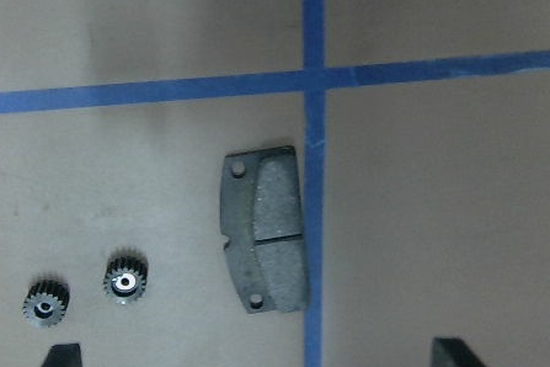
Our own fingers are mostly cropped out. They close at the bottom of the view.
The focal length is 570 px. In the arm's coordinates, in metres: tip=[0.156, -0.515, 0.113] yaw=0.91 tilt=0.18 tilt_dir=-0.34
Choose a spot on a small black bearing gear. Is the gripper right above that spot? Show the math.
Small black bearing gear: pixel (127, 270)
Going straight down, the gripper lands at: (220, 194)
Error right in the image ≈ -0.047 m
Error up in the image ≈ -0.037 m
Image right, in the arm's axes = (cos(yaw), sin(yaw)) = (cos(0.91), sin(0.91)) = (0.614, 0.790)
Image up, in the arm's axes = (-sin(yaw), cos(yaw)) = (-0.790, 0.614)
Move = error right × image right + error up × image up = -0.047 × (0.614, 0.790) + (-0.037) × (-0.790, 0.614) = (0.000, -0.060) m
Target = tip + move = (0.156, -0.515) + (0.000, -0.060) = (0.156, -0.575) m
Distance to move = √(0.000² + (-0.060)²) = 0.060 m
Lined up (within 0.02 m)? 0.060 ≥ 0.02, so no
